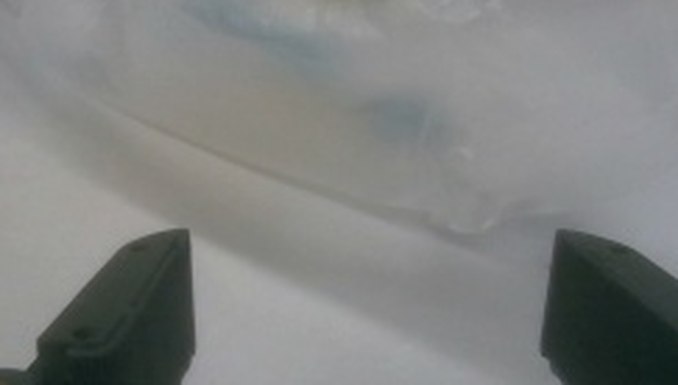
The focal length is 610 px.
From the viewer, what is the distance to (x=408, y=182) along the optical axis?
0.241 meters

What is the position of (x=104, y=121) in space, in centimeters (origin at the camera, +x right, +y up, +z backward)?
(-10.8, 3.2, -27.6)

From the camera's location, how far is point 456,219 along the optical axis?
0.744 feet

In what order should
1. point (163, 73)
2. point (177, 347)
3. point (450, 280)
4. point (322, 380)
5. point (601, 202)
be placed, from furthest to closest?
point (163, 73)
point (601, 202)
point (450, 280)
point (322, 380)
point (177, 347)

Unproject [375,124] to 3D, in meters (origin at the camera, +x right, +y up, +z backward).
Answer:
(0.015, 0.029, -0.263)

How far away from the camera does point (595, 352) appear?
0.087 meters

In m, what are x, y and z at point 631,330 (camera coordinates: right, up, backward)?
(0.038, -0.018, -0.079)

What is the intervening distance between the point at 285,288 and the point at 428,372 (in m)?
0.055

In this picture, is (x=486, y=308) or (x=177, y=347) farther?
(x=486, y=308)

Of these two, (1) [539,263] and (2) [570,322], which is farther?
(1) [539,263]

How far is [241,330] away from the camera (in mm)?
194

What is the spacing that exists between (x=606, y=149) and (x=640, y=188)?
2.0 cm

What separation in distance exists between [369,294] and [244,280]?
4.4 centimetres

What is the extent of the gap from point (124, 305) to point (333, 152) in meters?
0.185

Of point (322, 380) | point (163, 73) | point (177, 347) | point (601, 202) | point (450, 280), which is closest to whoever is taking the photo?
point (177, 347)

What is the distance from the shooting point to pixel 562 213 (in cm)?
23.3

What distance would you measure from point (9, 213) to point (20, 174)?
0.023 m

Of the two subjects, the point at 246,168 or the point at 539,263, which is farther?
the point at 246,168

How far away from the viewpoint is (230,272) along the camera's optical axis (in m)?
0.211

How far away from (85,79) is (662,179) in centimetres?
26.6

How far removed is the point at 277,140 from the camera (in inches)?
10.34

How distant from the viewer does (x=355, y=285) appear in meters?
0.207

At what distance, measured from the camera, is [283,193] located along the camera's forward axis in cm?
24.0
